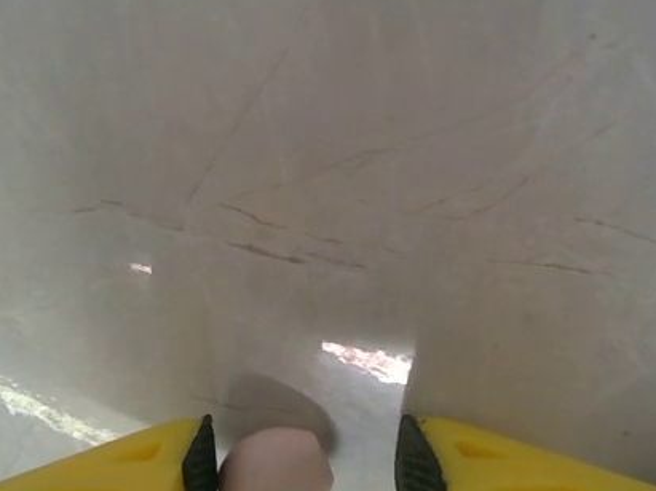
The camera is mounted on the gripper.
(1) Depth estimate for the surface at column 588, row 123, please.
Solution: 2.8 in.
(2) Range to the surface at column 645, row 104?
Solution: 2.8 in.
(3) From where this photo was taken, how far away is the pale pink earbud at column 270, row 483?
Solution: 3.5 in.
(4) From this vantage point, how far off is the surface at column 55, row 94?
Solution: 3.0 in.
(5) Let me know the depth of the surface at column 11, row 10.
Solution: 2.9 in.
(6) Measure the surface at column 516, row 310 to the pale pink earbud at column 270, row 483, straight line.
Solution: 1.6 in.
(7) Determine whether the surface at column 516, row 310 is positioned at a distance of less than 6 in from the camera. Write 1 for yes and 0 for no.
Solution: 1
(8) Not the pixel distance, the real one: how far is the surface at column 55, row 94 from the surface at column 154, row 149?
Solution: 0.6 in.
